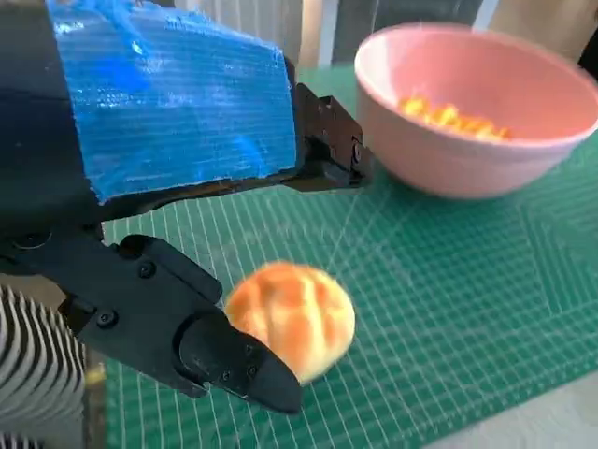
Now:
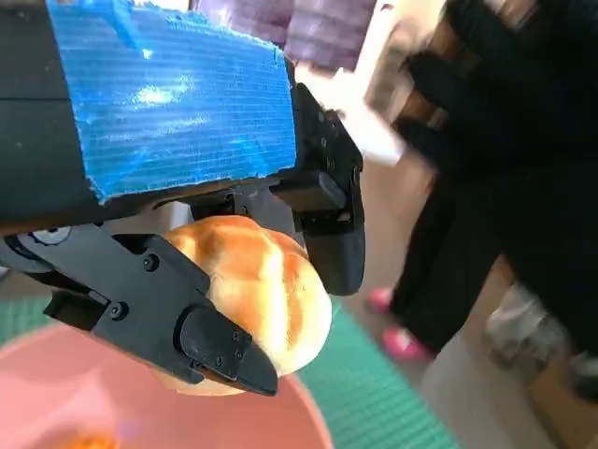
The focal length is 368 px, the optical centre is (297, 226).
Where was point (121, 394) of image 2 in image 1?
[407, 91]
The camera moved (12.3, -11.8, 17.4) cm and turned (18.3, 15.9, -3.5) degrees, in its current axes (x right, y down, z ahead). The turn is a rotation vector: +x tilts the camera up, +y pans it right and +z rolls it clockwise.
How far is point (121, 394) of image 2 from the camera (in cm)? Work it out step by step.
In image 1: (407, 91)
Lens distortion: small
Corrected for the turn = (407, 91) rotated by (-18.3, -15.9, 3.5) degrees = (302, 221)
Shift in x = 302 − 121 = 181 px
Pixels from centre = 302 − 297 = 5 px
Depth = (focal length × move right − pixels from centre × move ahead) ÷ shift = (368 × 12.3 − 5 × 17.4) ÷ 181 = (4526.4 − 87) ÷ 181 = 4439.4 ÷ 181 = 24.5 cm
